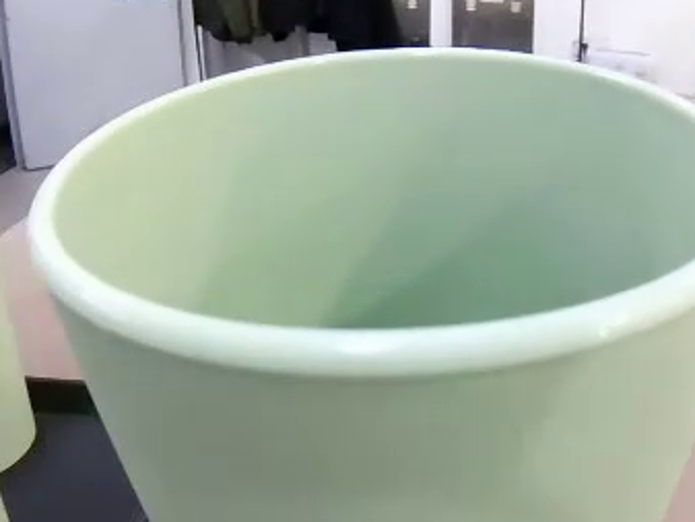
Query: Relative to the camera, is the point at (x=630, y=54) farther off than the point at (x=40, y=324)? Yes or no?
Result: yes
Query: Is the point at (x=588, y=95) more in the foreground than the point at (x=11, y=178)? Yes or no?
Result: yes
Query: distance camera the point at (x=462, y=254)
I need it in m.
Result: I'd estimate 0.120 metres.
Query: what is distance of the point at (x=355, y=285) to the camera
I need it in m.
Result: 0.124 metres, roughly.
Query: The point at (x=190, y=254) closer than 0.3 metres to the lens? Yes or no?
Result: yes
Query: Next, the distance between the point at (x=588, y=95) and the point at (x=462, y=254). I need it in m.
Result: My estimate is 0.034 metres.
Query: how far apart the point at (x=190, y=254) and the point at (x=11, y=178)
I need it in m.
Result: Just about 4.474 metres.
